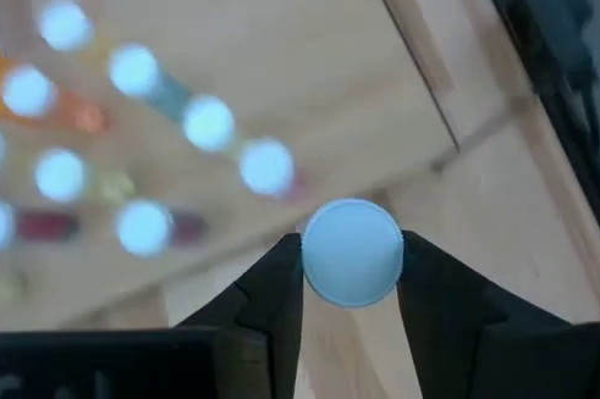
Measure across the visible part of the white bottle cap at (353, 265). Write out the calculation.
True span ≈ 2.6 cm
Edge pixels: (353, 199), (353, 306)
Apparent span = 306 - 199 = 107 px
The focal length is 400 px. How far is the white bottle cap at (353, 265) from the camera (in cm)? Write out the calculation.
Depth = focal length * true span / apparent span = 400 * 2.6 / 107 = 9.7 cm
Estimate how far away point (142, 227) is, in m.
0.198
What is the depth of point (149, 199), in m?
0.261
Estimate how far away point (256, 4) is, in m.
0.274
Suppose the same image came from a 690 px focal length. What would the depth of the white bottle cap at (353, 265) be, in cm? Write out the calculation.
Depth = focal length * true span / apparent span = 690 * 2.6 / 107 = 16.8 cm
